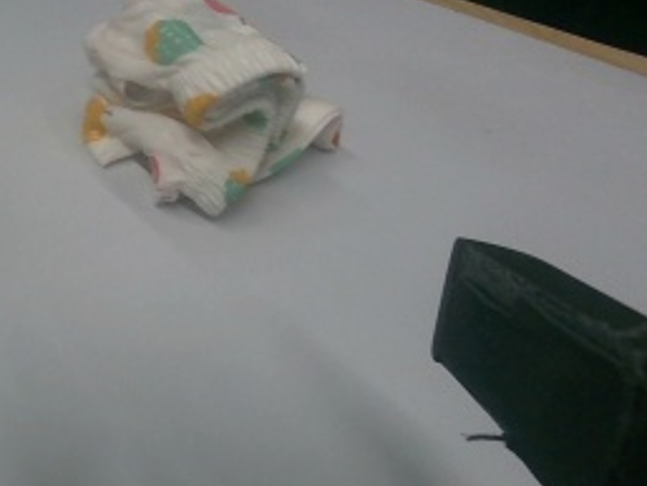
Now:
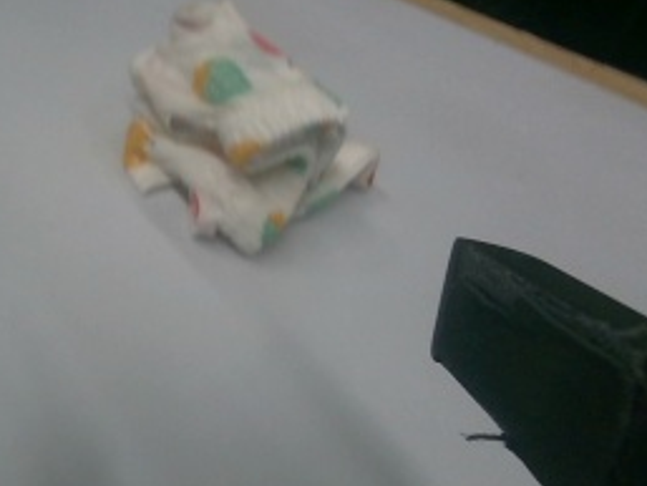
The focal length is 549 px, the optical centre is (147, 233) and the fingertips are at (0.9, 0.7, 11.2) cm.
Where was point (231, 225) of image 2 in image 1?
[192, 187]
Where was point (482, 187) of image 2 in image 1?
[451, 146]
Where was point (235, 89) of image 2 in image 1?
[186, 46]
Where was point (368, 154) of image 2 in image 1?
[331, 112]
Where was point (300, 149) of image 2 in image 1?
[258, 103]
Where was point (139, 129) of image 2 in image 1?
[97, 103]
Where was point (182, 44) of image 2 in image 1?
[132, 11]
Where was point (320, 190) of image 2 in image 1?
[284, 149]
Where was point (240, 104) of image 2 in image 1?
[191, 60]
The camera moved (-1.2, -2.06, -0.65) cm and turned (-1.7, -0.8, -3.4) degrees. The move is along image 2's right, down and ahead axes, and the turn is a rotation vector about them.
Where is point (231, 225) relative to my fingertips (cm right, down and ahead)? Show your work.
Match in image 1: (192, 187)
Lens distortion: small
With the camera's turn undone = (192, 187) rotated by (1.7, 0.8, 3.4) degrees = (203, 173)
Parallax in y = 173 - 225 = -52 px
Pixels from centre = 173 - 233 = -60 px
Depth = (focal length * move down - pixels from centre * move ahead) / parallax = (549 * (-2.06) - (-60) * (-0.65)) / (-52) = (-1130.94 - 39) / (-52) = -1169.94 / (-52) = 22.5 cm
Right of the camera = (x - centre x) * depth / focal length = (231 - 147) * 22.5 / 549 = 3.4 cm
Down from the camera = (y - centre y) * depth / focal length = (225 - 233) * 22.5 / 549 = -0.3 cm
Offset = (right, down, depth) - fingertips = (3.4, -0.3, 22.5) - (0.9, 0.7, 11.2) = (2.5, -1.0, 11.3) cm
If I closed now, would that point be between the fingertips? no
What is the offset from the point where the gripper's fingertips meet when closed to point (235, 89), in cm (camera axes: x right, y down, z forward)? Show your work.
Match in image 1: (186, 46)
Lens distortion: small
With the camera's turn undone = (186, 46) rotated by (1.7, 0.8, 3.4) degrees = (206, 30)
Parallax in y = 30 - 89 = -59 px
Pixels from centre = 30 - 233 = -203 px
Depth = (focal length * move down - pixels from centre * move ahead) / parallax = (549 * (-2.06) - (-203) * (-0.65)) / (-59) = (-1130.94 - 131.95) / (-59) = -1262.89 / (-59) = 21.4 cm
Right of the camera = (x - centre x) * depth / focal length = (235 - 147) * 21.4 / 549 = 3.4 cm
Down from the camera = (y - centre y) * depth / focal length = (89 - 233) * 21.4 / 549 = -5.6 cm
Offset = (right, down, depth) - fingertips = (3.4, -5.6, 21.4) - (0.9, 0.7, 11.2) = (2.5, -6.3, 10.2) cm
If I closed now, would that point be between the fingertips? no
